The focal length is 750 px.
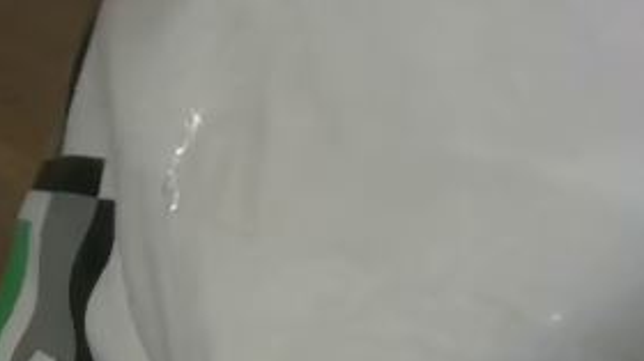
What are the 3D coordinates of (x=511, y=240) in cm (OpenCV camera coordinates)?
(2.0, 0.6, 8.0)

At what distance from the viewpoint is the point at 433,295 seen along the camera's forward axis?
0.080 m

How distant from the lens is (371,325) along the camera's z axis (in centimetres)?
8.0

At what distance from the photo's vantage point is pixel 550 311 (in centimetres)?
7.8

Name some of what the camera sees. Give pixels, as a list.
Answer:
- white garment (511, 141)

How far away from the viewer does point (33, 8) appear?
368 millimetres

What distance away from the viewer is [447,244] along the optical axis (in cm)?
8.1

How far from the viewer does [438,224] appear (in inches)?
3.25

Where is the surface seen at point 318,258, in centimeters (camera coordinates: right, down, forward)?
(0.0, 0.9, 8.4)

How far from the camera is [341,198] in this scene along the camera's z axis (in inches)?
3.40

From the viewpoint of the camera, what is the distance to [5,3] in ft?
1.228
